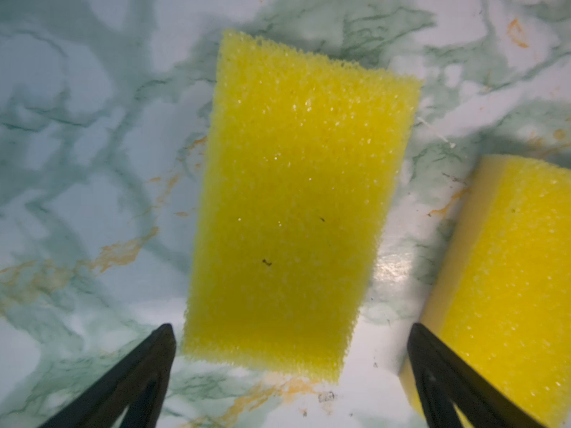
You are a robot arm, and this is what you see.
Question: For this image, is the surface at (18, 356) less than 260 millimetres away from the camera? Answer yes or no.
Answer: yes

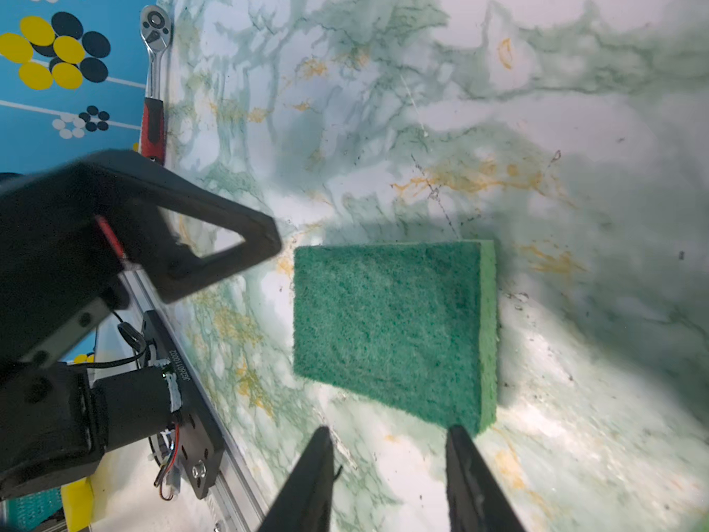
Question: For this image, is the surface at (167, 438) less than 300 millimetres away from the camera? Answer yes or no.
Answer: no

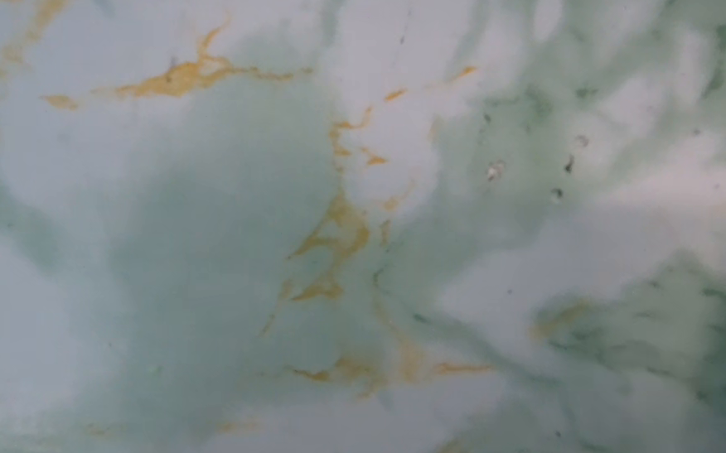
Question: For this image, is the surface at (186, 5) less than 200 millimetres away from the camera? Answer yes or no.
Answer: yes

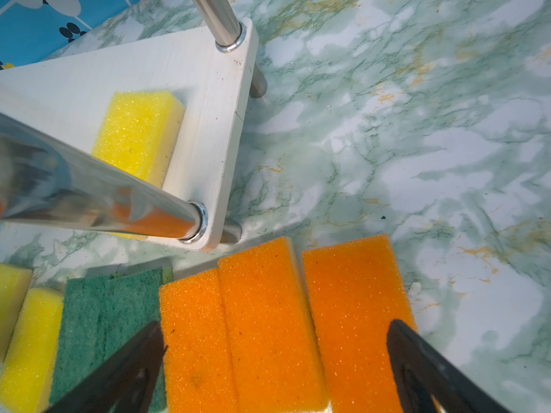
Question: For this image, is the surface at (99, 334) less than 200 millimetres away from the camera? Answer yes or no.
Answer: no

